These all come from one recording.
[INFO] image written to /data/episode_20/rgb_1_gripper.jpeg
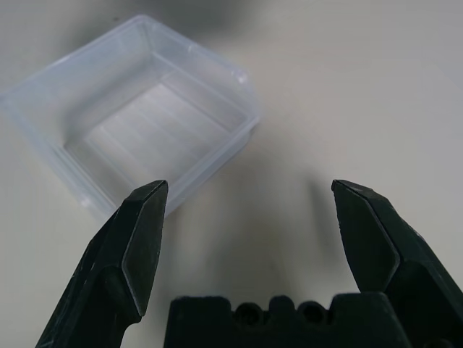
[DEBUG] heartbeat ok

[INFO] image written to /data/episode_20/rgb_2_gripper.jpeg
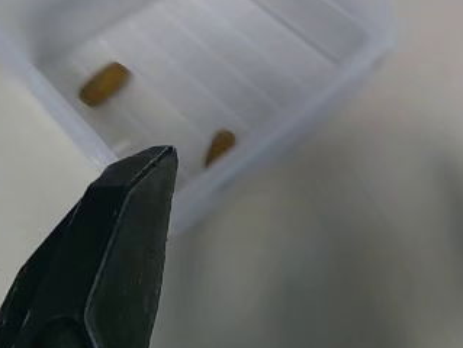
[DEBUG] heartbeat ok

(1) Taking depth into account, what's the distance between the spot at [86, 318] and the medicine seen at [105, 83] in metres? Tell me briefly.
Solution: roughly 0.115 m
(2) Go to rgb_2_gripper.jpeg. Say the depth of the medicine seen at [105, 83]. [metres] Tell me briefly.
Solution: Around 0.182 m.
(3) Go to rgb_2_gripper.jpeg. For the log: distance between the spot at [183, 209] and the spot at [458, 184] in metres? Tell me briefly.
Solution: Roughly 0.078 m in a straight line.
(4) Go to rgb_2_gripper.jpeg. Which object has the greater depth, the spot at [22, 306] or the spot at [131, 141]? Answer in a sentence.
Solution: It would be the spot at [131, 141].
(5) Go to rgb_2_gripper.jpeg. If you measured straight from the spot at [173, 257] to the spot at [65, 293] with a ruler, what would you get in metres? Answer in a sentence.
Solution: It's about 0.078 m.
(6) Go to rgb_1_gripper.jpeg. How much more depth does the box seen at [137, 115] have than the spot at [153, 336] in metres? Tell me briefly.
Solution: Roughly 0.066 m.
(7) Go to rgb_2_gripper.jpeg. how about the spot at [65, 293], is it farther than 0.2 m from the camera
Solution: Nope
